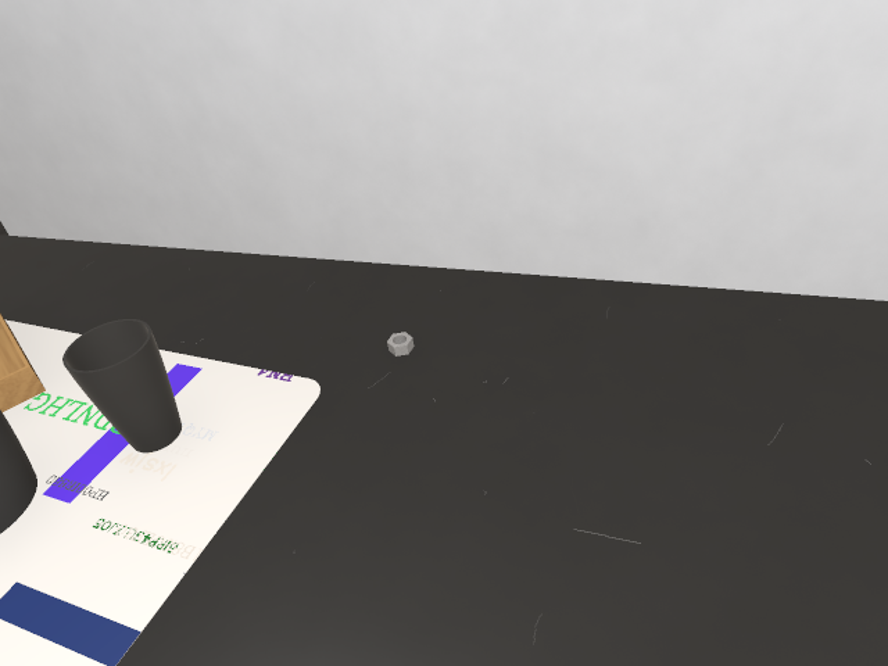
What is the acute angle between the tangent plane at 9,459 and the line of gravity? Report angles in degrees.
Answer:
5 deg.
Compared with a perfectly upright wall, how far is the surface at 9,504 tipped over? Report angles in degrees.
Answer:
7 deg.
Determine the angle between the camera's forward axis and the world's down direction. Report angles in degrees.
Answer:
53 deg.
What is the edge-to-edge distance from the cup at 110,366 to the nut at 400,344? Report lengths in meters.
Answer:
0.146 meters.
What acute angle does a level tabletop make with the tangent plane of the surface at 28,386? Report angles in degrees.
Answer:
90 deg.
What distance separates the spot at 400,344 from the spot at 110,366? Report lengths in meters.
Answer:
0.184 meters.
